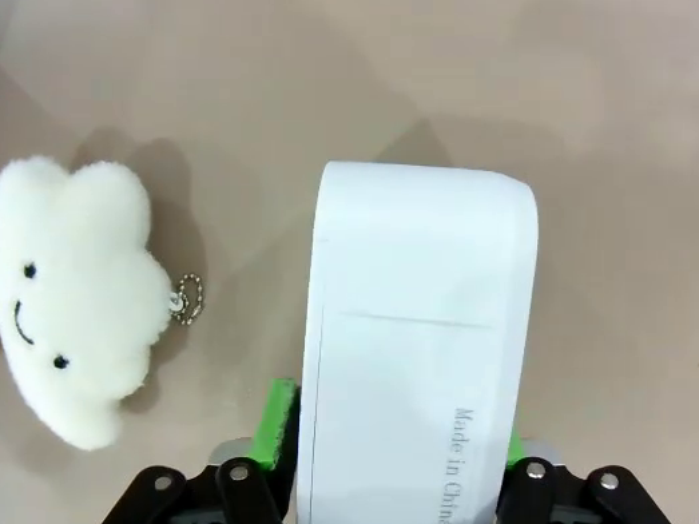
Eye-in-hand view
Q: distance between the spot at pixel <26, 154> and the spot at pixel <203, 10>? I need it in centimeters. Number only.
10.3
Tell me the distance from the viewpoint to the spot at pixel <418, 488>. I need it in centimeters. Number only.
9.7
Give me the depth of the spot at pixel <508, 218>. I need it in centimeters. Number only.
9.5
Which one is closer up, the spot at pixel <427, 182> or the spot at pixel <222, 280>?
spot at pixel <427, 182>
